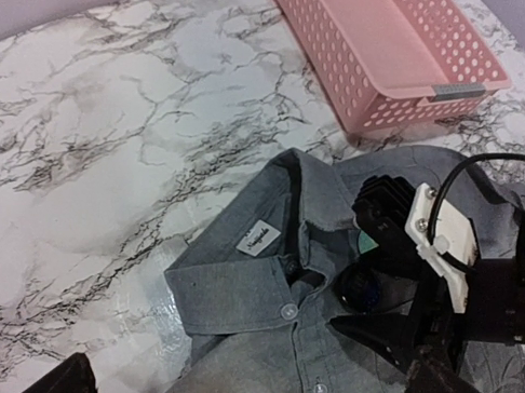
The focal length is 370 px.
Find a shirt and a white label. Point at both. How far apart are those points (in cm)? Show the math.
Shirt: pixel (276, 384), depth: about 23.7 cm
White label: pixel (260, 234), depth: about 28.7 cm
Offset in the image plane: about 10.4 cm
Depth offset = 28.7 - 23.7 = 5.0 cm
Straight-line distance = sqrt(offset in the image plane^2 + depth offset^2) = sqrt(10.4^2 + 5.0^2) = 11.5 cm
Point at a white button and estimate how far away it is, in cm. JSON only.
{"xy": [290, 310], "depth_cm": 23.3}
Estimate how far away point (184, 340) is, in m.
0.26
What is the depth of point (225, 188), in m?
0.32
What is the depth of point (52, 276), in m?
0.27
